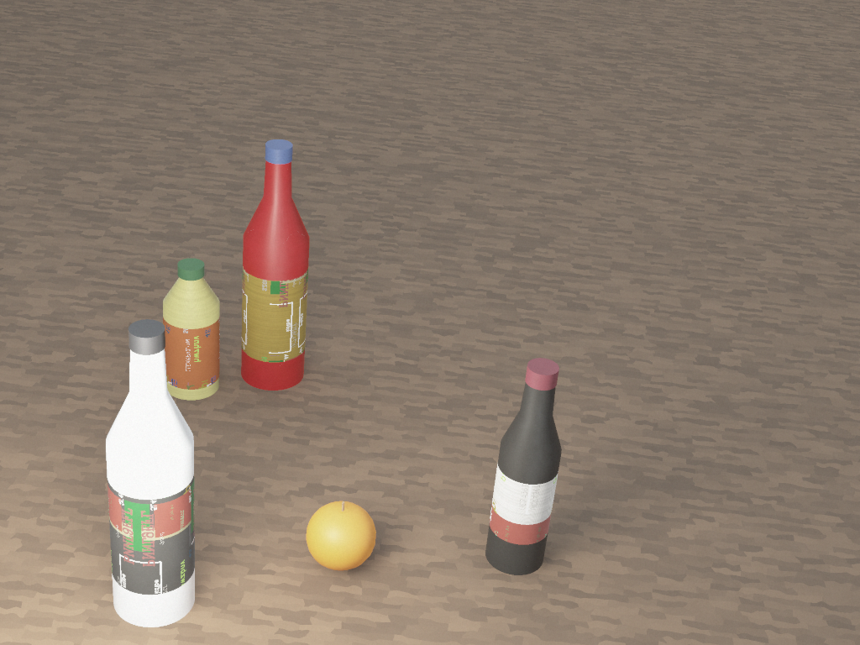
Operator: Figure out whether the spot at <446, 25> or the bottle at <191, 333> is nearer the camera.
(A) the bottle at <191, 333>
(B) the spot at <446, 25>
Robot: A
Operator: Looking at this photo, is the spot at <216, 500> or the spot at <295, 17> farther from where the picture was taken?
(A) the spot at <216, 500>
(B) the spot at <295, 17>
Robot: B
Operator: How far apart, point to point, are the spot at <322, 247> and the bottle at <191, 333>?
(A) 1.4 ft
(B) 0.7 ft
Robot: A
